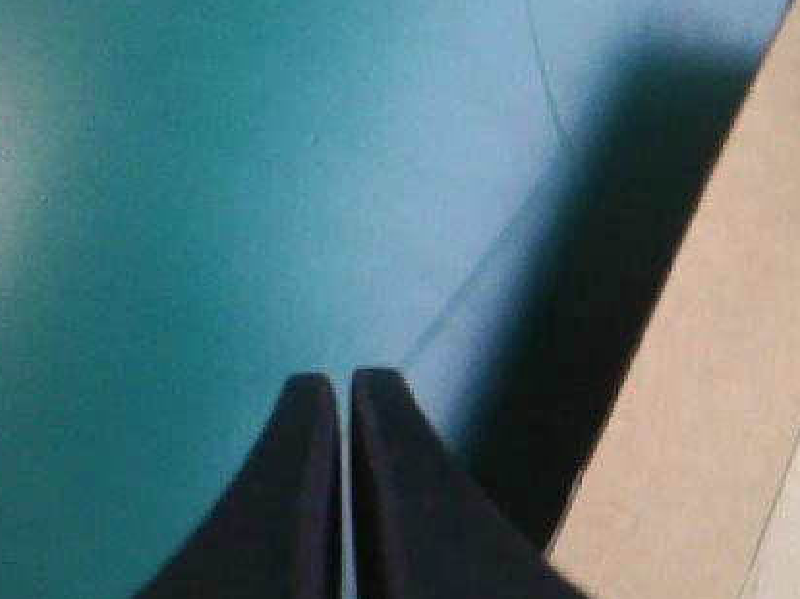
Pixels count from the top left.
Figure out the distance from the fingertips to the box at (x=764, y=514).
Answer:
approximately 223 millimeters
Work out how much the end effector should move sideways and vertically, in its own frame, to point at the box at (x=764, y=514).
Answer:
right: 129 millimeters and down: 122 millimeters
